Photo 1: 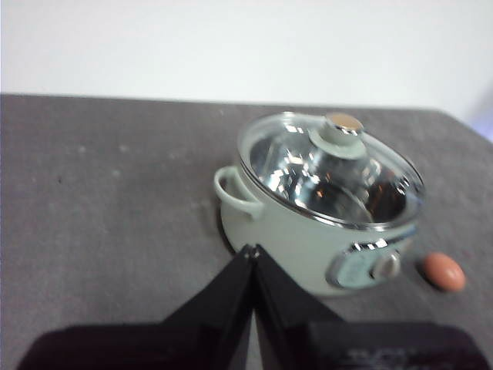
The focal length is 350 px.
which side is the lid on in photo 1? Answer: Right.
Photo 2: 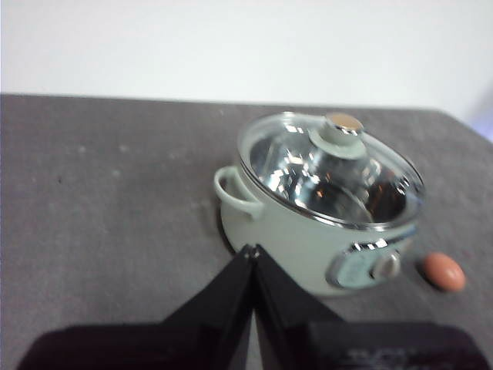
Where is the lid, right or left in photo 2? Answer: Right.
